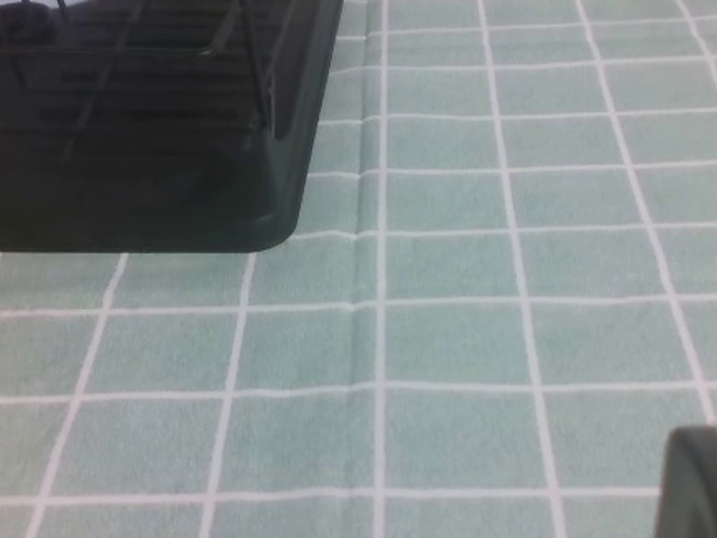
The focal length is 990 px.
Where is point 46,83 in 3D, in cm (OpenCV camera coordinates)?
(-12.3, -7.3, 39.5)

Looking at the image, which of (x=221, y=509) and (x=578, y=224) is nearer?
(x=221, y=509)

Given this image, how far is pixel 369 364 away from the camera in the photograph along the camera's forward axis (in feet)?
1.029

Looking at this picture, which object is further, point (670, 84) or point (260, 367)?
point (670, 84)

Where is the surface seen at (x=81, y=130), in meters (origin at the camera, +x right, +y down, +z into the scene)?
(-0.101, -0.051, 0.366)

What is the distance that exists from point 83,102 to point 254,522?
194 mm

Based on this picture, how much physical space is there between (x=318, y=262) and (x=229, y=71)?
0.089 meters

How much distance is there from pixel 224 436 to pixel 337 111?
18.9 cm

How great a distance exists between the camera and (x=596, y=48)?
1.532 feet

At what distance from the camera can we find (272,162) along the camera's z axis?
0.351 metres

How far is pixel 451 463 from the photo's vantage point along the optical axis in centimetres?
28.0

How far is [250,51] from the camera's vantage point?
33.7 centimetres

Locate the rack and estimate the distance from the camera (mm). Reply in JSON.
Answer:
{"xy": [86, 99], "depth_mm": 386}

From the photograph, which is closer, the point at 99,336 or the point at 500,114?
the point at 99,336

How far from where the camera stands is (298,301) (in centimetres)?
33.9

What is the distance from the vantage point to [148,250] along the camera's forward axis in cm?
36.7

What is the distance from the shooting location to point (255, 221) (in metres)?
0.356

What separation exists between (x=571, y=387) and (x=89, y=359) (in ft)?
0.506
